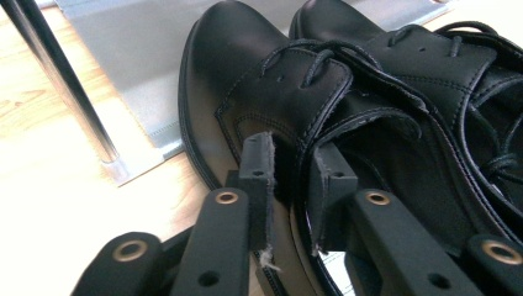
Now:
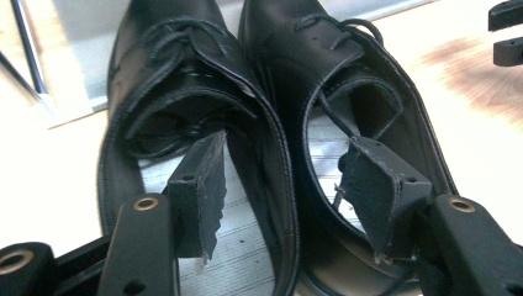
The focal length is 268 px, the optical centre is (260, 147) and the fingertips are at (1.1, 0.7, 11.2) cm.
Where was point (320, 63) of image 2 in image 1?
[451, 73]
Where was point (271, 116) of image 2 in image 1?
[444, 132]
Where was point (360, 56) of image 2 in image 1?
[495, 56]
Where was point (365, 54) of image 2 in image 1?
[498, 54]
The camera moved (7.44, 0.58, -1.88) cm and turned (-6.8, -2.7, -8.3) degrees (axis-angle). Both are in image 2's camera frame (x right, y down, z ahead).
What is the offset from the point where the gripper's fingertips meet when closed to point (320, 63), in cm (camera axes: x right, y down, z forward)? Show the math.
In image 1: (451, 73)
Lens distortion: small
Without the rotation = (451, 73) rotated by (6.8, 2.7, 8.3) degrees = (490, 66)
Shift in x = 490 - 320 = 170 px
Pixels from centre = 490 - 260 = 230 px
Depth = (focal length · move right - pixels from centre · move ahead) / shift = (268 · 7.44 - 230 · (-1.88)) / 170 = (1993.92 - (-432.4)) / 170 = 2426.32 / 170 = 14.3 cm
Right of the camera = (x - centre x) · depth / focal length = (320 - 260) · 14.3 / 268 = 3.2 cm
Down from the camera = (y - centre y) · depth / focal length = (63 - 147) · 14.3 / 268 = -4.5 cm
From the fingertips = (right, down, depth) - fingertips = (3.2, -4.5, 14.3) - (1.1, 0.7, 11.2) = (2.1, -5.2, 3.1) cm
Would the fingertips close on that exact spot? no
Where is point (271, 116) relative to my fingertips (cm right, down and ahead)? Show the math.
In image 1: (444, 132)
Lens distortion: small
Without the rotation = (444, 132) rotated by (6.8, 2.7, 8.3) degrees = (467, 128)
Shift in x = 467 - 271 = 196 px
Pixels from centre = 467 - 260 = 207 px
Depth = (focal length · move right - pixels from centre · move ahead) / shift = (268 · 7.44 - 207 · (-1.88)) / 196 = (1993.92 - (-389.16)) / 196 = 2383.08 / 196 = 12.2 cm
Right of the camera = (x - centre x) · depth / focal length = (271 - 260) · 12.2 / 268 = 0.5 cm
Down from the camera = (y - centre y) · depth / focal length = (116 - 147) · 12.2 / 268 = -1.4 cm
From the fingertips = (right, down, depth) - fingertips = (0.5, -1.4, 12.2) - (1.1, 0.7, 11.2) = (-0.6, -2.1, 1.0) cm
Would the fingertips close on that exact spot? maybe
